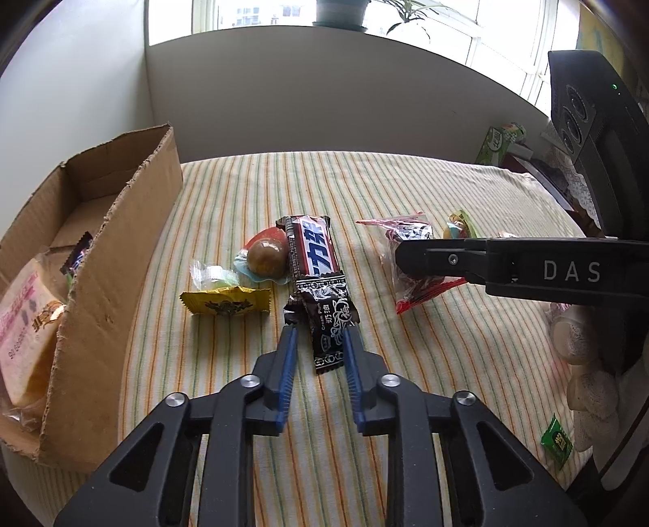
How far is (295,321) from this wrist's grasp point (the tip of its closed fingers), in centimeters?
1.5

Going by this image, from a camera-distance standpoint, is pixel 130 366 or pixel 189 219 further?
pixel 189 219

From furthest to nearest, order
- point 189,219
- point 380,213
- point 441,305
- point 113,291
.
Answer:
point 380,213
point 189,219
point 441,305
point 113,291

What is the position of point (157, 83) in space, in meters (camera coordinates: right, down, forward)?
(-0.410, -0.468, 0.393)

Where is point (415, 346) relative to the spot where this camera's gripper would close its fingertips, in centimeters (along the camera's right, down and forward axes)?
(5.5, 1.0, 0.2)

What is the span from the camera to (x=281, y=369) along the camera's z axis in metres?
0.083

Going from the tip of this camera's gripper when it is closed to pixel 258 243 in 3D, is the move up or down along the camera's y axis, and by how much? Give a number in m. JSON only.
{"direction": "up", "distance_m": 0.051}

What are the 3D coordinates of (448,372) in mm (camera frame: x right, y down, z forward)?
(74, 59, 122)

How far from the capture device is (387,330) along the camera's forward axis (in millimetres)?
138

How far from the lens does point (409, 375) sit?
12.0 centimetres

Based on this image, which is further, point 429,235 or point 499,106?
point 499,106

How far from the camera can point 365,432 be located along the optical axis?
6.5cm

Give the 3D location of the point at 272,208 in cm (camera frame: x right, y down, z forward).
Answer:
(-3.8, -5.0, 19.5)

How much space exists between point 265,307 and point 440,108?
0.821 m

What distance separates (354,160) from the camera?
258 mm

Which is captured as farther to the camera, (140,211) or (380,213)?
(380,213)

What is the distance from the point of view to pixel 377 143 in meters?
0.687

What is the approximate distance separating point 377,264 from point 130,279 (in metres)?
0.162

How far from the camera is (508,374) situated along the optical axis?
4.71 inches

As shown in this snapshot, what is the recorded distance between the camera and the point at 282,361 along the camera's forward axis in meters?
0.087

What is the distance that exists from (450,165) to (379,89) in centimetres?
43.1

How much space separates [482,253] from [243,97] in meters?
0.654

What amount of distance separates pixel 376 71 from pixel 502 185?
468mm

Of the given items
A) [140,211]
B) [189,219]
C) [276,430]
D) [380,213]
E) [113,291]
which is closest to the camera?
[276,430]

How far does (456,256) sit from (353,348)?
0.059 metres

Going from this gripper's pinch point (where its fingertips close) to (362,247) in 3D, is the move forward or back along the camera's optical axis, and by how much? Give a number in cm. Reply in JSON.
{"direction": "forward", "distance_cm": 4.8}

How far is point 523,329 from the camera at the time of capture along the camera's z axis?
142 millimetres
